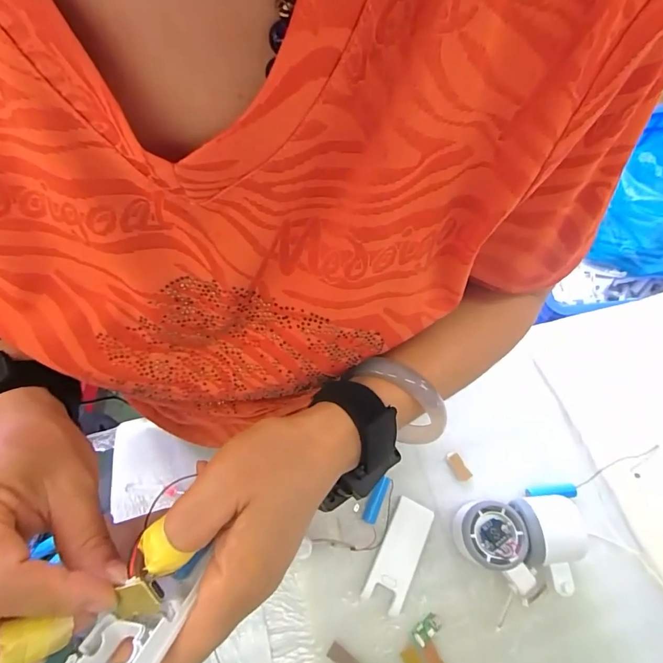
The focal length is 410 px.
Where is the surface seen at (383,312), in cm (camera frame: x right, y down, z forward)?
(2.7, -1.0, 21.4)

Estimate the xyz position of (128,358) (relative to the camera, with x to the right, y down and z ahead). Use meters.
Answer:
(-0.113, 0.015, 0.227)

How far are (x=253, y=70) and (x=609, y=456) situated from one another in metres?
0.50

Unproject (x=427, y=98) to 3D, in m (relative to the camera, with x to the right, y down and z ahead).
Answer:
(0.034, -0.081, 0.143)

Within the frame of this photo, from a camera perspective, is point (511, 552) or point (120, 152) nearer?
point (120, 152)

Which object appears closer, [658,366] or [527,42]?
[527,42]

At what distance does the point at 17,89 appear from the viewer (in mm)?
140

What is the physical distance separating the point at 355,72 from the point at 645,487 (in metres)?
0.51

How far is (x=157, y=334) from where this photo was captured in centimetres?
21.9

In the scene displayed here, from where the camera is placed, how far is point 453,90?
5.67 inches

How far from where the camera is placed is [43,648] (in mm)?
162

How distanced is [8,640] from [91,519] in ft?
0.16

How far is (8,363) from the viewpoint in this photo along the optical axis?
0.23m

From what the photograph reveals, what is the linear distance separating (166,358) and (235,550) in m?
0.11

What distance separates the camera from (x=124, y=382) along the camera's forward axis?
0.23m

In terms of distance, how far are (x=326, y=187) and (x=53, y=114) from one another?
0.10 meters

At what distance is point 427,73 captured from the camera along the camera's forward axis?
137 millimetres

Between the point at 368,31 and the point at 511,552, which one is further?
the point at 511,552

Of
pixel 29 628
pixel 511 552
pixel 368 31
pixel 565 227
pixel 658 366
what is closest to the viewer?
pixel 368 31

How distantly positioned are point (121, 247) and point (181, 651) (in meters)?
0.17

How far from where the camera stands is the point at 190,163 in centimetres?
14.8

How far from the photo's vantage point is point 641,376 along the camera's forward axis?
1.602 feet

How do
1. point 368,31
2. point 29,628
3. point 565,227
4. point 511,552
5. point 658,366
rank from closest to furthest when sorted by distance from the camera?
point 368,31 < point 29,628 < point 565,227 < point 511,552 < point 658,366
